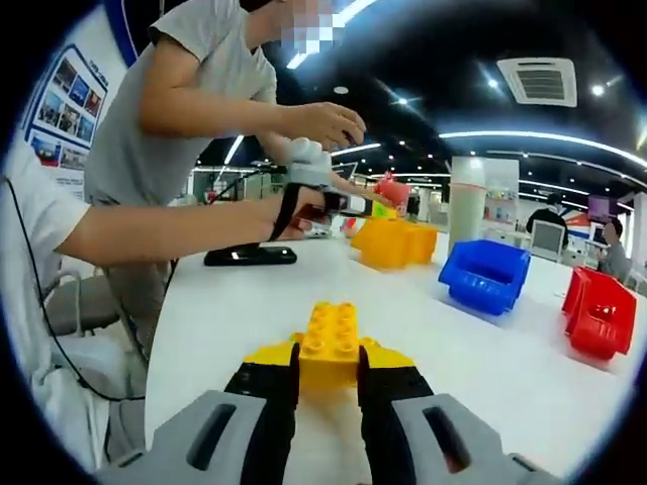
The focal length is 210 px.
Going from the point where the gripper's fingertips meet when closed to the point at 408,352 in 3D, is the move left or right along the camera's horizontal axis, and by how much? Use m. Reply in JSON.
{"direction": "right", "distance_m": 0.058}

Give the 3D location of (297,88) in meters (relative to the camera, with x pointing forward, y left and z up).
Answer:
(2.734, 0.483, 2.514)

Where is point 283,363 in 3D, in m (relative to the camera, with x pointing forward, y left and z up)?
(0.082, 0.019, -0.052)

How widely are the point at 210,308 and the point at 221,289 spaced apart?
0.05 meters

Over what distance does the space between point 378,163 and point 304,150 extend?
543.1 cm

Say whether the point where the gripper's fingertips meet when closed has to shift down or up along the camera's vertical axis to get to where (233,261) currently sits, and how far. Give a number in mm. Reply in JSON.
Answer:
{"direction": "up", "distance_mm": 27}

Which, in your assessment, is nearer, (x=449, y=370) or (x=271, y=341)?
(x=449, y=370)

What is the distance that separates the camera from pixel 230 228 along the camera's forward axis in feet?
0.88

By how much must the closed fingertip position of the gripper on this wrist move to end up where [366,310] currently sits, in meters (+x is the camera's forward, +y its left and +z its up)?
(0.102, -0.032, -0.019)

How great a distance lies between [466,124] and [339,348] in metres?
4.30

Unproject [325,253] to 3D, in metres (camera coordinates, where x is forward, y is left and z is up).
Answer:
(0.472, 0.006, -0.019)

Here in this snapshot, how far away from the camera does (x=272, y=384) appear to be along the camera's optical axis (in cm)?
6.6

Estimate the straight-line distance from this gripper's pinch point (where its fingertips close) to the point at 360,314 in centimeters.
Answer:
9.7

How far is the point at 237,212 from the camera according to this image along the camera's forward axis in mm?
270

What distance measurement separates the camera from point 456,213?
0.37 metres

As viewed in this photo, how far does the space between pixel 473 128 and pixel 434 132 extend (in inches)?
34.79

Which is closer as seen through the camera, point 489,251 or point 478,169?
point 489,251

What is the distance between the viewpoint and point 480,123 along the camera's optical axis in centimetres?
257.1

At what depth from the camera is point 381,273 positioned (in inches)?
14.22

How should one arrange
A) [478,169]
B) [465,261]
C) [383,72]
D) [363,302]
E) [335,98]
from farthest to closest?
[478,169] > [335,98] > [383,72] > [465,261] > [363,302]

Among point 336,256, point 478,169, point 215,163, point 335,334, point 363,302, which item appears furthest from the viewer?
point 215,163

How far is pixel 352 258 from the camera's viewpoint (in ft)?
1.46

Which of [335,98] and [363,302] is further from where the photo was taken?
[335,98]

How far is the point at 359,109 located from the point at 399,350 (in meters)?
4.06

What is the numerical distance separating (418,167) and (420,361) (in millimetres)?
5618

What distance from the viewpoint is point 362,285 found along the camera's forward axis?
301 mm

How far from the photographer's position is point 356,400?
10.7 centimetres
